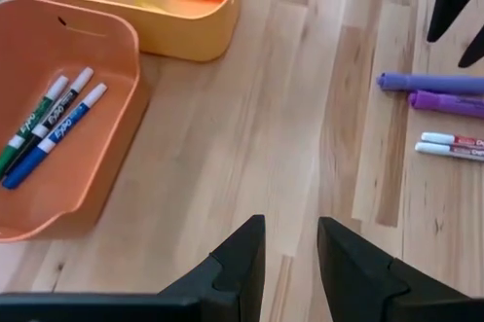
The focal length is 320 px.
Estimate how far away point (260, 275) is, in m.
0.088
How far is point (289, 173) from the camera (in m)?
0.313
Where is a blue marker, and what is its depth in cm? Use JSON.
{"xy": [39, 152], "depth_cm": 30.5}
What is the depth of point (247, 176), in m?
0.312
